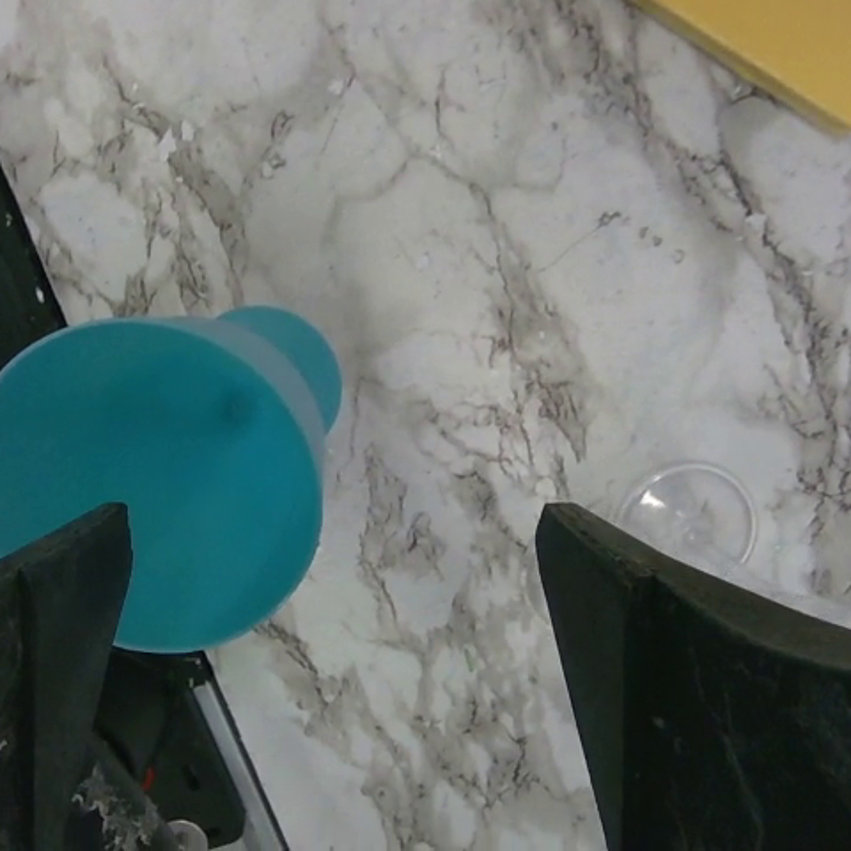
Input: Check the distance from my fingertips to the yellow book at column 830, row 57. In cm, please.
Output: 29.1 centimeters
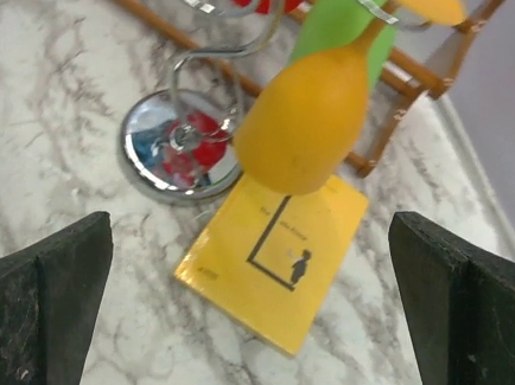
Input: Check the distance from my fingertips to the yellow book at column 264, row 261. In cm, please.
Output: 36.3 centimeters
